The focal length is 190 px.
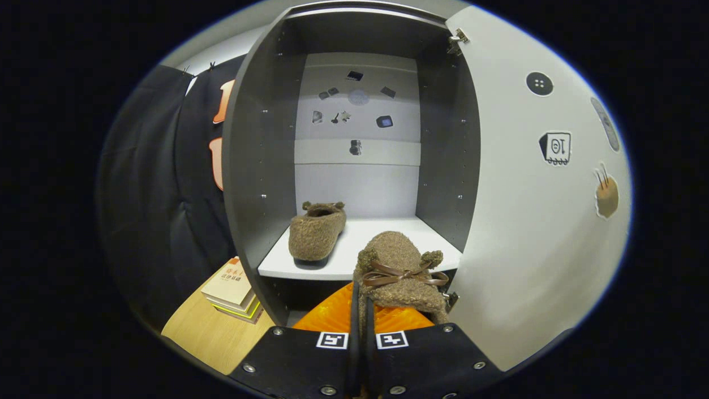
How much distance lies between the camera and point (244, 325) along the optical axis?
0.34 meters

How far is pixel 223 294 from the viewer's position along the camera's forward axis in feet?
1.13

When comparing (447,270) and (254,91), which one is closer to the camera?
(254,91)

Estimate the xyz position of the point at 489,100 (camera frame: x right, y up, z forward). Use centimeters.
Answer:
(18.2, 16.0, 16.6)

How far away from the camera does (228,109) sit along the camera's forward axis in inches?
6.04

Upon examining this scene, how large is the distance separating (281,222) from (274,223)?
0.04m

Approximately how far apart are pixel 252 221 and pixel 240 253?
0.06 m

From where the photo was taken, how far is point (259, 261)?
24.1 centimetres

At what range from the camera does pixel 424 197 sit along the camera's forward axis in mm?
443

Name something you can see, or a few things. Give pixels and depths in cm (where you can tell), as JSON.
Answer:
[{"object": "cabinet", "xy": [259, 165], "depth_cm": 25.4}, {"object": "wooden floor", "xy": [209, 335]}]

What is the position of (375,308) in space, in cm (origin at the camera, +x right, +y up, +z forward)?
(1.3, -7.8, 9.6)

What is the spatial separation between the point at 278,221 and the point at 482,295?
1.246ft

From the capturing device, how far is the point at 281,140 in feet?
1.13

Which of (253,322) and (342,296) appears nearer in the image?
(342,296)

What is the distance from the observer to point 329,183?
47.8 centimetres

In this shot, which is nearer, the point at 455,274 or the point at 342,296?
the point at 342,296

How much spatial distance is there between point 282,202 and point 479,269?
384mm

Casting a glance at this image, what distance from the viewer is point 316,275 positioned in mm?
229
